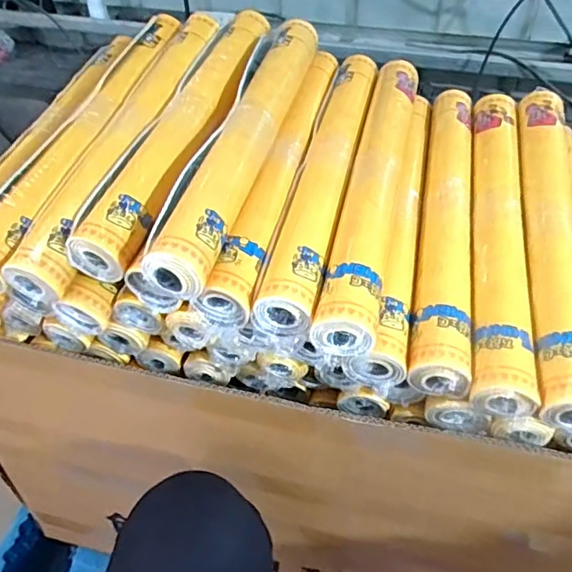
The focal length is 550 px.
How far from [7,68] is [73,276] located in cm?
157.5

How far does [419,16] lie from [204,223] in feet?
3.924

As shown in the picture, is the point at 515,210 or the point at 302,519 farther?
the point at 302,519

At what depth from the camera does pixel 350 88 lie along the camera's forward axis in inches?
30.78

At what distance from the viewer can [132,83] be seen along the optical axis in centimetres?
72.3

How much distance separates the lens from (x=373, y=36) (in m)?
1.493

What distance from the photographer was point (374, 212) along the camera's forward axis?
2.012 ft

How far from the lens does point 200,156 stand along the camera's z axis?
1.974 feet

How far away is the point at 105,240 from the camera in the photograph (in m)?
0.548

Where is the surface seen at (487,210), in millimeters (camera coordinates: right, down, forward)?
(250, -94, 676)

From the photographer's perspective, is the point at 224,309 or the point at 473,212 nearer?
the point at 224,309

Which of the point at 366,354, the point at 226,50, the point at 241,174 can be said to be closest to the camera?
the point at 366,354

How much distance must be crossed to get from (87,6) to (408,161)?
54.67 inches

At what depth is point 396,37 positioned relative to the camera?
1.458 metres

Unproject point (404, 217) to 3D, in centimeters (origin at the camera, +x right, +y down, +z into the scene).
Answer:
(14.9, -8.5, 68.3)

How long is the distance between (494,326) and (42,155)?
544 mm

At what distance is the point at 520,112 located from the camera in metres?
0.781

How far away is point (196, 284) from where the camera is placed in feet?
1.692

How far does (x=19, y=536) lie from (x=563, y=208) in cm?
108.9

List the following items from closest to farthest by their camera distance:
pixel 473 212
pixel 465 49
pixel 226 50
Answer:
1. pixel 473 212
2. pixel 226 50
3. pixel 465 49

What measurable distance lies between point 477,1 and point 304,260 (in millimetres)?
1156

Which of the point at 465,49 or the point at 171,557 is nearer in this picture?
the point at 171,557

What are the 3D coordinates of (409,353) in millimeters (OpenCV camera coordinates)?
(126, 69, 560)
